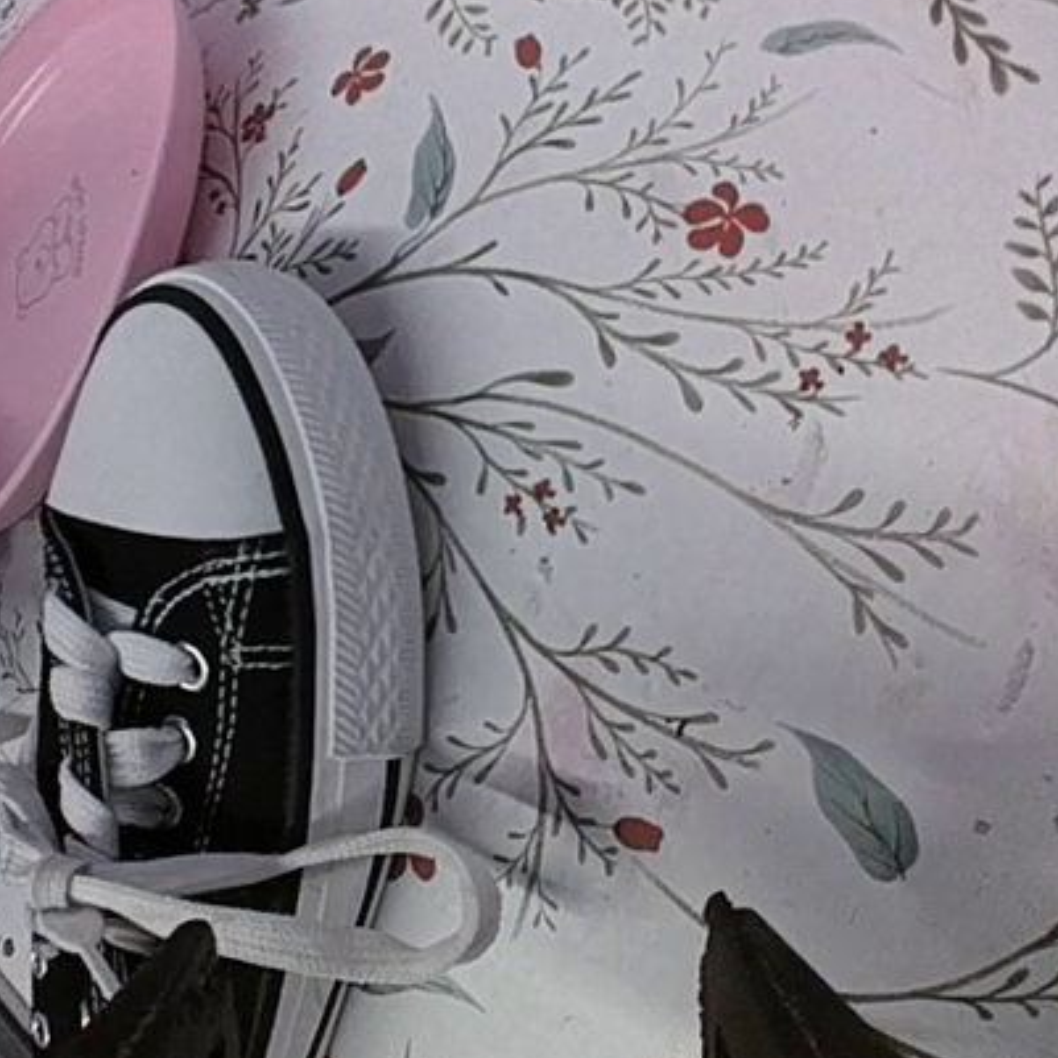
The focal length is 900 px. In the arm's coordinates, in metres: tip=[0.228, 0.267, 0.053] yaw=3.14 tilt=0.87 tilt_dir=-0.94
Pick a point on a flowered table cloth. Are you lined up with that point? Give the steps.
Flowered table cloth: at (800, 244)
Spot straight below the gripper: (638, 886)
Offset right in the picture: about 0.036 m
Offset up in the picture: about 0.098 m
Picture right, in the arm's axes = (cos(yaw), sin(yaw)) = (cos(3.14), sin(3.14)) = (-1.000, 0.002)
Picture up, in the arm's axes = (-sin(yaw), cos(yaw)) = (-0.002, -1.000)
Move = offset right * picture right + offset up * picture up = 0.036 * (-1.000, 0.002) + 0.098 * (-0.002, -1.000) = (-0.036, -0.098) m
Target = tip + move = (0.228, 0.267) + (-0.036, -0.098) = (0.192, 0.169) m
Length of the move = sqrt((-0.036)^2 + (-0.098)^2) = 0.104 m
Lined up (within 0.02 m)? 0.104 >= 0.02, so no
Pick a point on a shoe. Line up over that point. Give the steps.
Shoe: at (220, 737)
Spot straight below the gripper: (638, 886)
Offset right in the picture: about -0.065 m
Offset up in the picture: about 0.025 m
Picture right, in the arm's axes = (cos(yaw), sin(yaw)) = (cos(3.14), sin(3.14)) = (-1.000, 0.002)
Picture up, in the arm's axes = (-sin(yaw), cos(yaw)) = (-0.002, -1.000)
Move = offset right * picture right + offset up * picture up = -0.065 * (-1.000, 0.002) + 0.025 * (-0.002, -1.000) = (0.065, -0.025) m
Target = tip + move = (0.228, 0.267) + (0.065, -0.025) = (0.293, 0.242) m
Length of the move = sqrt(0.065^2 + (-0.025)^2) = 0.070 m
Already lined up (within 0.02 m)? 0.070 >= 0.02, so no
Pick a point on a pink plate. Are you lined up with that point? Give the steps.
Pink plate: at (56, 201)
Spot straight below the gripper: (638, 886)
Offset right in the picture: about -0.185 m
Offset up in the picture: about 0.191 m
Picture right, in the arm's axes = (cos(yaw), sin(yaw)) = (cos(3.14), sin(3.14)) = (-1.000, 0.002)
Picture up, in the arm's axes = (-sin(yaw), cos(yaw)) = (-0.002, -1.000)
Move = offset right * picture right + offset up * picture up = -0.185 * (-1.000, 0.002) + 0.191 * (-0.002, -1.000) = (0.185, -0.191) m
Target = tip + move = (0.228, 0.267) + (0.185, -0.191) = (0.413, 0.076) m
Length of the move = sqrt(0.185^2 + (-0.191)^2) = 0.266 m
Lined up (within 0.02 m)? 0.266 >= 0.02, so no
